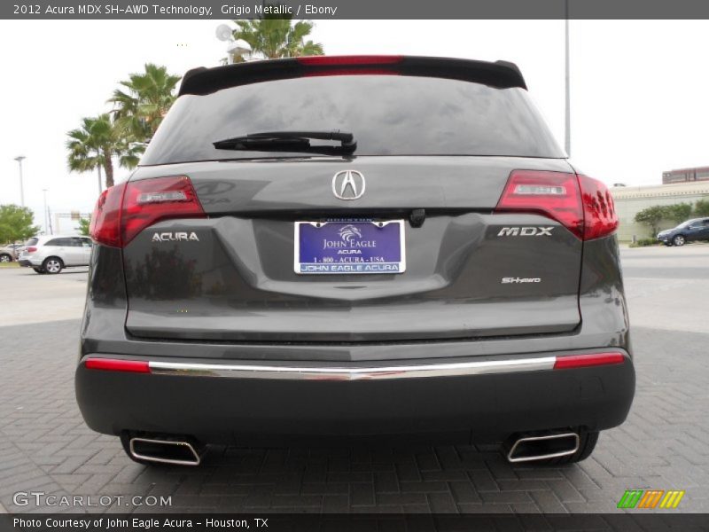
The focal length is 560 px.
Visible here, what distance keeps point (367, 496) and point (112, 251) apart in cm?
151

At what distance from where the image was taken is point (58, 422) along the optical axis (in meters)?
3.67

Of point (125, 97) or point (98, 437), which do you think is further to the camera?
point (125, 97)

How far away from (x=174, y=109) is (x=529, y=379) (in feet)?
5.90

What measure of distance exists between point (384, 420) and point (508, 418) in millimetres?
432

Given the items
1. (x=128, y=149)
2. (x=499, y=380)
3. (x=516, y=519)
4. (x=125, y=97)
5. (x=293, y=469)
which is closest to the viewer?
(x=499, y=380)

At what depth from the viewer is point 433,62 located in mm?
2359

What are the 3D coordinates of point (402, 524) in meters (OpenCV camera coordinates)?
(0.20, 1.05, 2.29)

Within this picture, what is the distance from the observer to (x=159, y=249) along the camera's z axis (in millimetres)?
2055

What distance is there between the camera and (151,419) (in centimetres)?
200

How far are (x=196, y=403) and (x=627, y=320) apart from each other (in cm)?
158

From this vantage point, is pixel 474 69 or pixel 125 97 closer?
pixel 474 69

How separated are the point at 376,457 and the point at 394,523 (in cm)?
67

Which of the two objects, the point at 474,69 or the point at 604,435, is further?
the point at 604,435

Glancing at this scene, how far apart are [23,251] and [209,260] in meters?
29.1

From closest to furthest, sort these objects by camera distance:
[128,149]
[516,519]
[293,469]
1. [516,519]
2. [293,469]
3. [128,149]

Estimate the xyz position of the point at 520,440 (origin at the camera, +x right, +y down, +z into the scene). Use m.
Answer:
(0.62, 0.65, 2.11)

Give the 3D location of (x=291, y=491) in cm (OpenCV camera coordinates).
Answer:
(-29, 103, 259)

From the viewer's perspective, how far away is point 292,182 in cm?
199

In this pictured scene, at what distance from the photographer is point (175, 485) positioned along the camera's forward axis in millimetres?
2686

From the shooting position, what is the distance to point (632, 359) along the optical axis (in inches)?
82.7

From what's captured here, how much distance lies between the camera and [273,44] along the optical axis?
17.4m

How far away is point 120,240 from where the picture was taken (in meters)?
2.10
